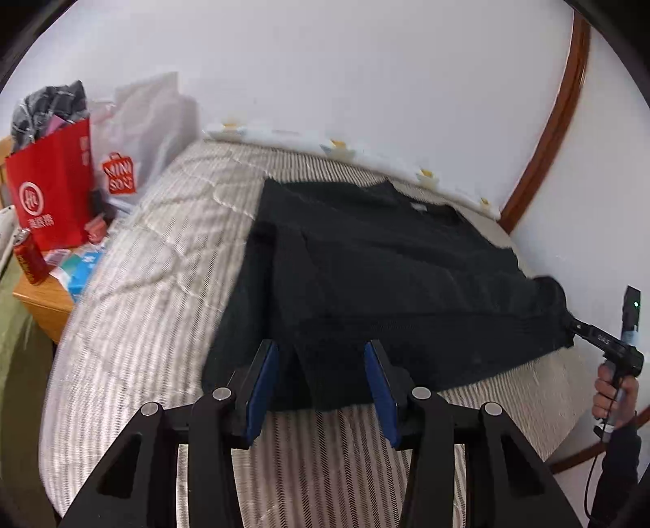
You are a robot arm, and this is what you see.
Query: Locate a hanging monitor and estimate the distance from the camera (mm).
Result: hanging monitor not visible
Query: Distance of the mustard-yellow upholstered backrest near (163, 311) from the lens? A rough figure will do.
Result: no mustard-yellow upholstered backrest in this image
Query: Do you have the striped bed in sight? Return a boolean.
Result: true
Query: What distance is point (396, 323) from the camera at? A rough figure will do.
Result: 200 mm
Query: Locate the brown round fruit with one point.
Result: no brown round fruit in view
